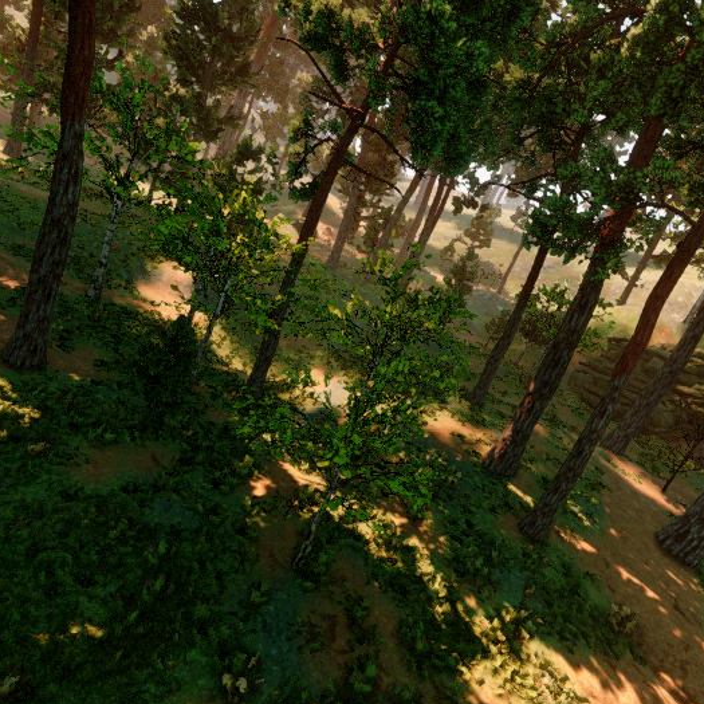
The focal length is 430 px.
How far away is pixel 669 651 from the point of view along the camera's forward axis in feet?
39.0

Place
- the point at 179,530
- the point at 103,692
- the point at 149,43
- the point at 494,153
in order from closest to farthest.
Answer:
the point at 103,692
the point at 179,530
the point at 494,153
the point at 149,43

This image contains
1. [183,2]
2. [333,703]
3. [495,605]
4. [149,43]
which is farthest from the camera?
[149,43]

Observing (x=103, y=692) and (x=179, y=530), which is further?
(x=179, y=530)

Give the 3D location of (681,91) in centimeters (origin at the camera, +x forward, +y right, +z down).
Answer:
(1189, 948, -748)

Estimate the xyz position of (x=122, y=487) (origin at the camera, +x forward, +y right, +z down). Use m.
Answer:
(10.44, -5.44, 3.20)

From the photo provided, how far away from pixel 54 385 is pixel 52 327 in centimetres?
425

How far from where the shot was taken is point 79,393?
1300 cm

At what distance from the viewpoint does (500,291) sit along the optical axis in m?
50.6

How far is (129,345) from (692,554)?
22756 millimetres

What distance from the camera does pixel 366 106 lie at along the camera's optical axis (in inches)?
597

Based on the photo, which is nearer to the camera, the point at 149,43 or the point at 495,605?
the point at 495,605

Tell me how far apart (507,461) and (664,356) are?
2238cm

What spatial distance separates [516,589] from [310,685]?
661cm

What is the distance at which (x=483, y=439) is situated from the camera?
19.1 metres

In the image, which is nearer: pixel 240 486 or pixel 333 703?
pixel 333 703

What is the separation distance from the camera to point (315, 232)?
154 ft

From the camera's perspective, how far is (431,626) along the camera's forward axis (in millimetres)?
9810

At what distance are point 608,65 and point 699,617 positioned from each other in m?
18.4

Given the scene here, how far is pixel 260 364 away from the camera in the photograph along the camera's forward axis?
16823 millimetres

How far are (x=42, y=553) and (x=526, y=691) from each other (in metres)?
10.1

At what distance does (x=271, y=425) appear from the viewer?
9007mm

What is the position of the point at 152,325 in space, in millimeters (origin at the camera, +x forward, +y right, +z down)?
(20103, -9212, -1274)
